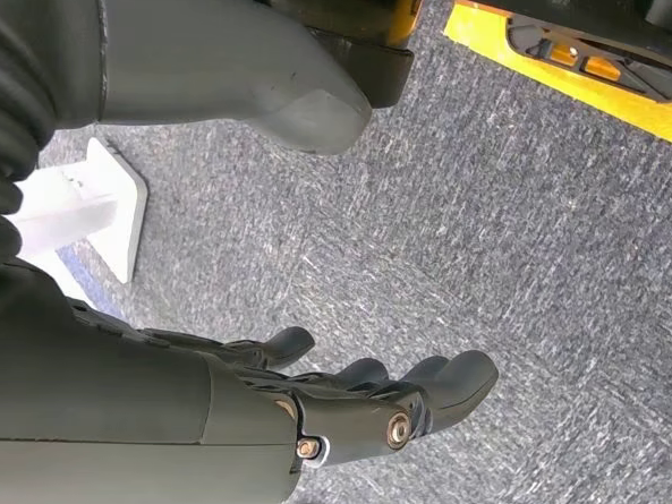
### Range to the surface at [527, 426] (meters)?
0.594 meters

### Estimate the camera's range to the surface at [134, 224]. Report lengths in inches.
41.7 inches

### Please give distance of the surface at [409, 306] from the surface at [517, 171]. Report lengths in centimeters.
22.9 centimeters

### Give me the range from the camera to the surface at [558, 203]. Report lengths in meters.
0.532 meters

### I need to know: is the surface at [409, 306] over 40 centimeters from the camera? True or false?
true

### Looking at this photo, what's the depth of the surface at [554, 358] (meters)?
0.560 meters

